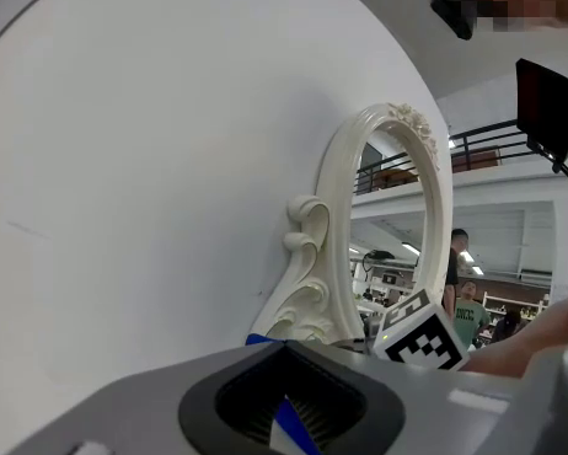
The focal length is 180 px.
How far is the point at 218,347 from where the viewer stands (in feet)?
0.788

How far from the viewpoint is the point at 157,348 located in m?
0.202

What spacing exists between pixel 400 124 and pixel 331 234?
0.415 m

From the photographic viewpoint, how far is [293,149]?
1.052ft

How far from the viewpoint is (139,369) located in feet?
0.600

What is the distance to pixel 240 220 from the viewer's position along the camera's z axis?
27.4 cm

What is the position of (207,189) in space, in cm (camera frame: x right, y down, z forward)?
(-10.9, -5.5, 25.5)

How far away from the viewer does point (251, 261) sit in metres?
0.276

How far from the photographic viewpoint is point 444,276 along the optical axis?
511mm

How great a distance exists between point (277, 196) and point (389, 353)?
257mm

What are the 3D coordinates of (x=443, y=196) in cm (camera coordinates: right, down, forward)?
(54.2, -12.2, 52.5)

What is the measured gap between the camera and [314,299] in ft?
0.902

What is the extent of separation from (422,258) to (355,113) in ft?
1.688

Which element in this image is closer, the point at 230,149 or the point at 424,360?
the point at 424,360

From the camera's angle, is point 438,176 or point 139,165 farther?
point 438,176

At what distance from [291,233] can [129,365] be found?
32.9cm

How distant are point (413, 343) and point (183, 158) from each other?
1.098 feet

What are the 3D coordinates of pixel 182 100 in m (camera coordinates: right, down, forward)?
(-0.154, -0.200, 0.242)

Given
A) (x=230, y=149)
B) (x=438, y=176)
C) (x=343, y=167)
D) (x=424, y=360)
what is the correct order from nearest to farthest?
(x=424, y=360), (x=230, y=149), (x=343, y=167), (x=438, y=176)

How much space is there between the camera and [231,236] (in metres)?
0.266

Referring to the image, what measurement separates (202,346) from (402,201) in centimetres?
346.1

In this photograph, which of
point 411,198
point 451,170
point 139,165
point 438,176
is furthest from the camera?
point 411,198
